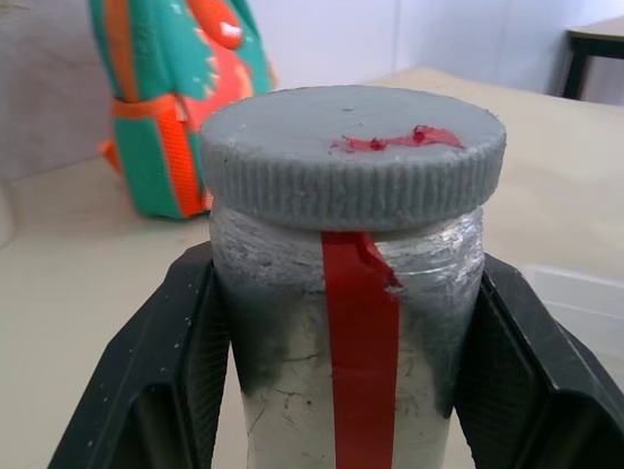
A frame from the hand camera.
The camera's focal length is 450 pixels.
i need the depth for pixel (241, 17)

Somewhere near 0.394 m.

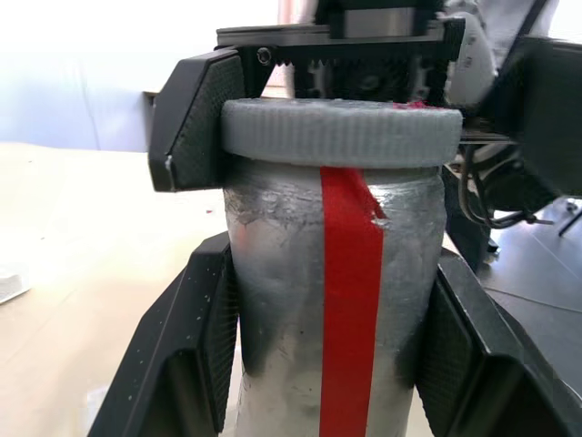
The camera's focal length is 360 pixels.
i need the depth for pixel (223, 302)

Somewhere near 0.072 m.

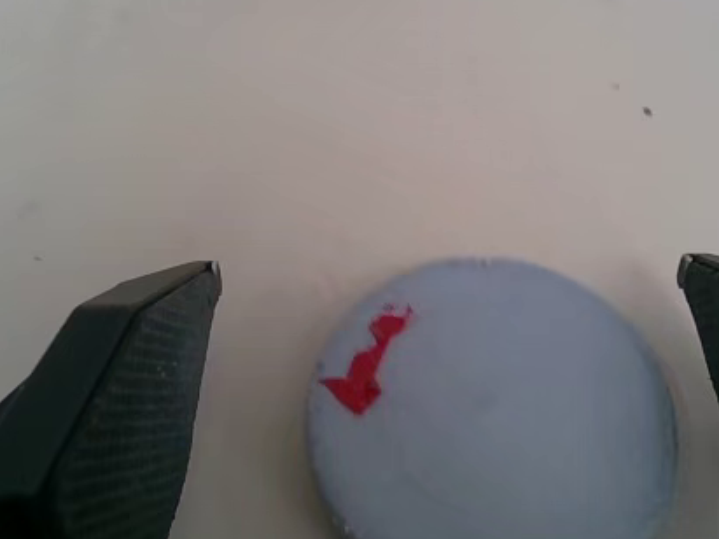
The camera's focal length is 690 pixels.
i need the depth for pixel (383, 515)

Somewhere near 0.084 m.

